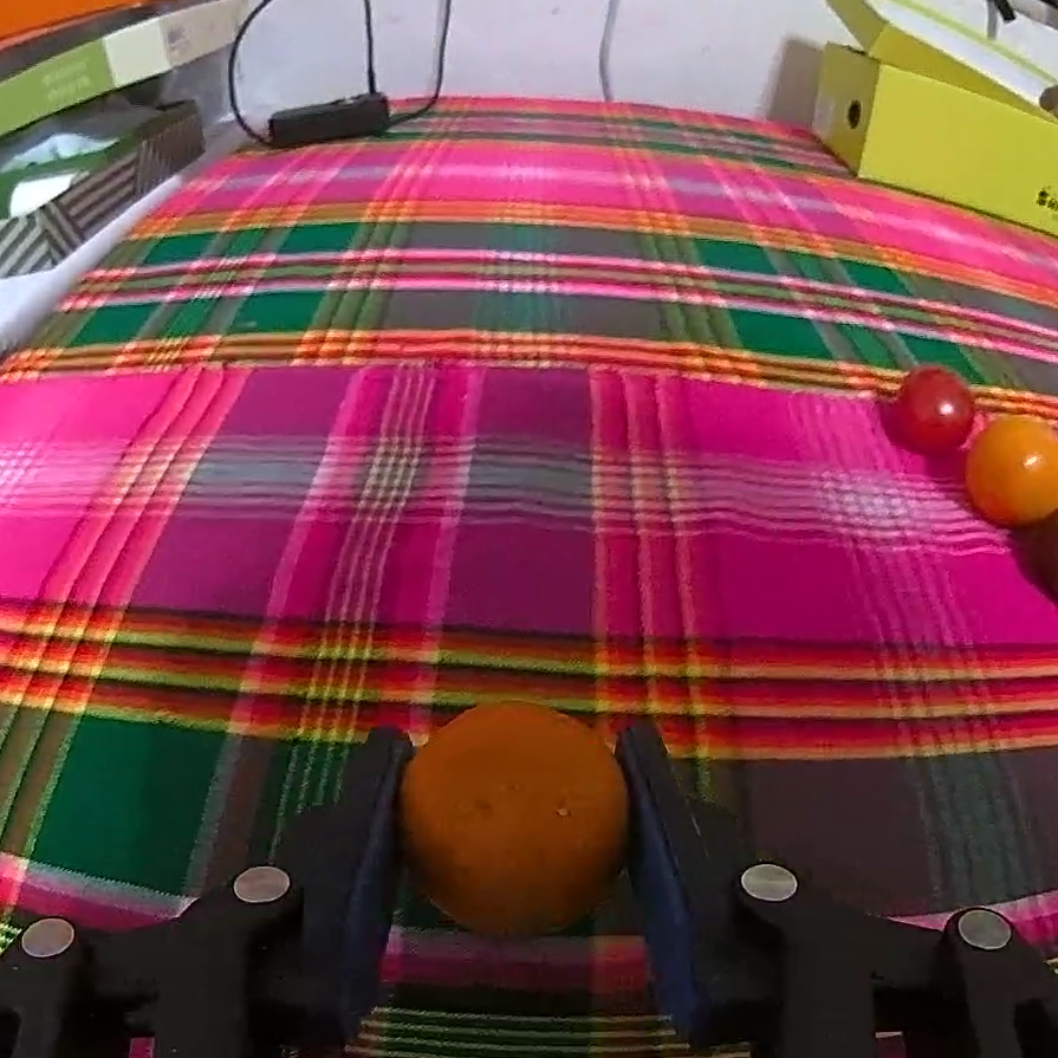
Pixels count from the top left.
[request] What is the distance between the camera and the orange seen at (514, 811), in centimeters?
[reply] 9.4cm.
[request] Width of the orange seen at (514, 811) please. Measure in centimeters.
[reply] 3.2cm.
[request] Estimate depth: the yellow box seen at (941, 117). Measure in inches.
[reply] 15.6in.
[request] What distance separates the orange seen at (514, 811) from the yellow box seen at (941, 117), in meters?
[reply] 0.565m.
